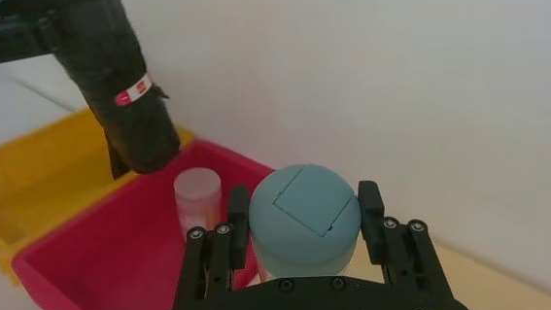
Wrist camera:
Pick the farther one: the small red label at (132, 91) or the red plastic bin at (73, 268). the red plastic bin
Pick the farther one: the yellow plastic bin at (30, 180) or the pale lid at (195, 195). the yellow plastic bin
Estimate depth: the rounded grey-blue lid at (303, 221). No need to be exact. approximately 6 in
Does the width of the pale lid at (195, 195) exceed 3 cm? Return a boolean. true
